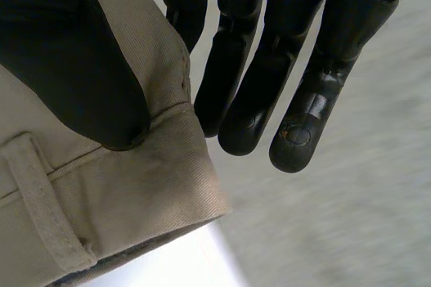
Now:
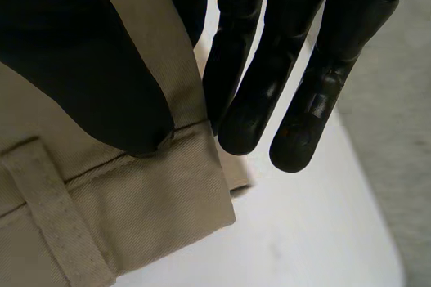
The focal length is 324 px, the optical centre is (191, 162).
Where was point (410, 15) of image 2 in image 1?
[281, 178]
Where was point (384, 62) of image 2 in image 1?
[268, 216]
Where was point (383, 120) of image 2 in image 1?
[275, 271]
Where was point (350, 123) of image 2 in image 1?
[247, 273]
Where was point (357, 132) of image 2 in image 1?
[255, 281]
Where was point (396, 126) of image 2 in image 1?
[288, 276]
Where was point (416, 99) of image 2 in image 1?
[300, 251]
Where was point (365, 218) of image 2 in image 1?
out of view
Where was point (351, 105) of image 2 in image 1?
[245, 255]
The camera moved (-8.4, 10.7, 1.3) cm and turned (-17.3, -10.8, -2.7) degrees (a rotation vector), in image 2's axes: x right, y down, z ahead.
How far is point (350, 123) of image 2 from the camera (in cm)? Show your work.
Same point in image 1: (247, 273)
Lens distortion: small
Without the rotation = (247, 273) rotated by (17.3, 10.8, 2.7) degrees = (305, 178)
Parallax in y = 178 − 123 = 55 px
Pixels from centre = 178 − 162 = 16 px
Depth = (focal length × move down − pixels from centre × move ahead) ÷ parallax = (324 × 10.7 − 16 × 1.3) ÷ 55 = (3466.8 − 20.8) ÷ 55 = 3446 ÷ 55 = 62.7 cm
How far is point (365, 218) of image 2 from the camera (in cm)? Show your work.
Same point in image 1: out of view, so can't triangulate
Depth ≈ 55.3 cm
